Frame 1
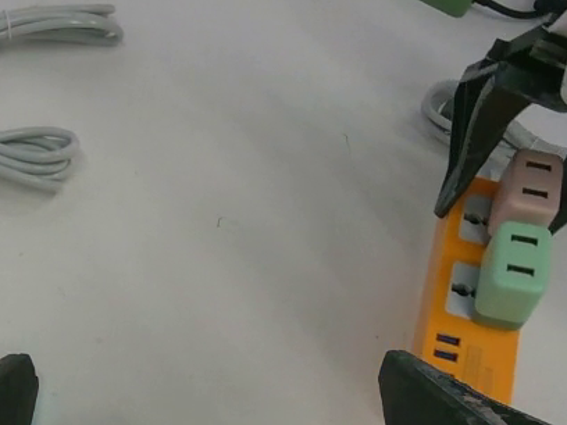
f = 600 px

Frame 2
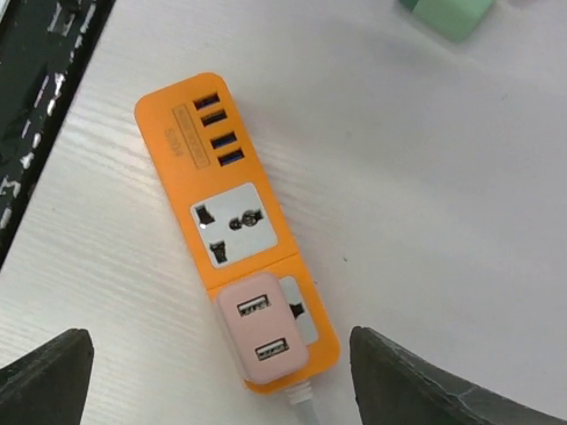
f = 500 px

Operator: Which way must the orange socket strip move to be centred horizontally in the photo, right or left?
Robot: right
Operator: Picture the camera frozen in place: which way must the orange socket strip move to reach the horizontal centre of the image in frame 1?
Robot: left
